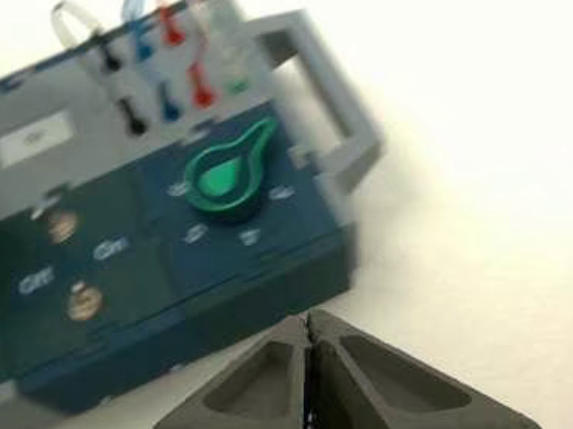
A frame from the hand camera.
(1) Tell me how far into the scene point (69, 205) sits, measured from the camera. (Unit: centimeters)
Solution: 40.0
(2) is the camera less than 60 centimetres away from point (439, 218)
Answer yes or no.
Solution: yes
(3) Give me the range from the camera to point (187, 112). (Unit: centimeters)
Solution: 42.0
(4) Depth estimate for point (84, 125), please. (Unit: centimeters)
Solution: 42.6
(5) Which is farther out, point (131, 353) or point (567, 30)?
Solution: point (567, 30)
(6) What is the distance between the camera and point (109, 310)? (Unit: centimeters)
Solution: 36.6
